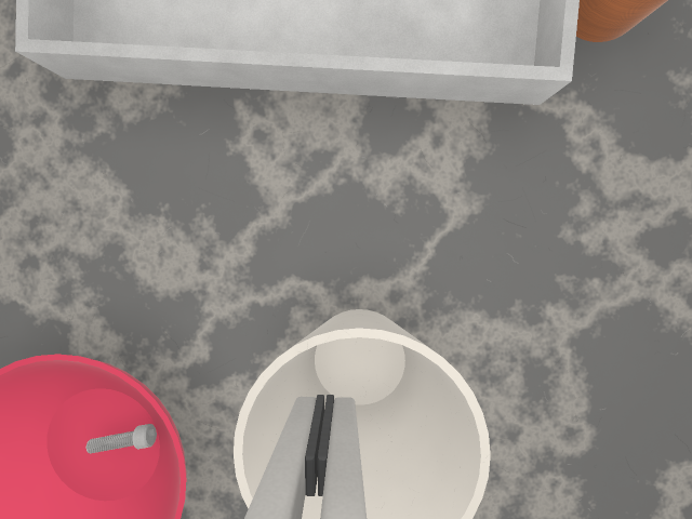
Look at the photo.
Is the distance from the camera to the bowl @ column 60, row 433 smaller than the distance from the camera to the cup @ column 396, row 418?
No
Distance from camera to point column 608, row 416: does it exceed 49 cm?
No
What distance separates point column 28, row 282 from the camera? Roughly is fine. Use a full sentence.
Along the camera's viewing axis, point column 28, row 282 is 23 cm out.
Distance between the bolt @ column 124, row 439 and the bowl @ column 60, row 433 please
Roughly is fine. Use a full sentence.
A straight line from the bolt @ column 124, row 439 to the bowl @ column 60, row 433 would be 5 cm long.
depth of the bolt @ column 124, row 439
Roughly is fine. Use a full sentence.
In this image, the depth of the bolt @ column 124, row 439 is roughly 22 cm.
is the camera less than 37 cm away from point column 366, row 17
Yes
